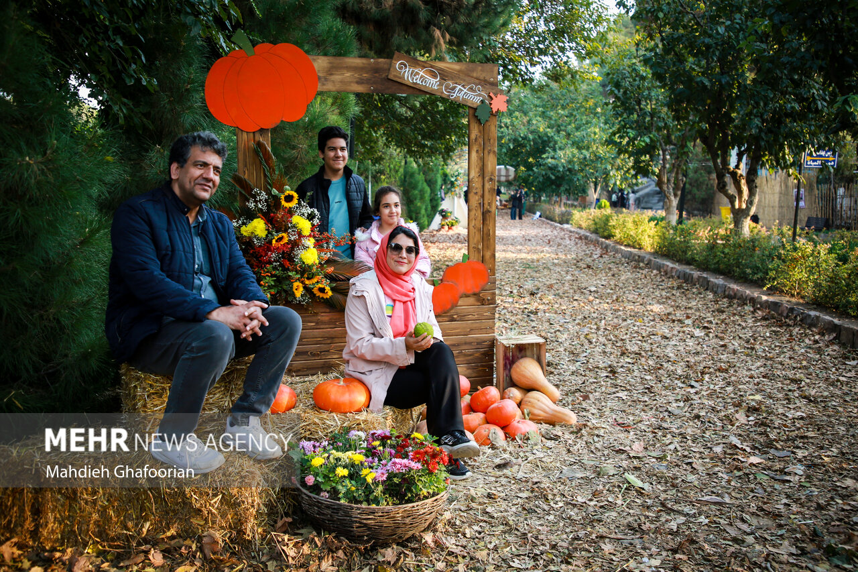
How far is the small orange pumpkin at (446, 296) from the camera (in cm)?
446.9
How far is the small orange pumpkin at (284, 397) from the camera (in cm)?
324.2
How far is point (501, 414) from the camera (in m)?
4.027
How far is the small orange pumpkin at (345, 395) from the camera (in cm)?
321.1
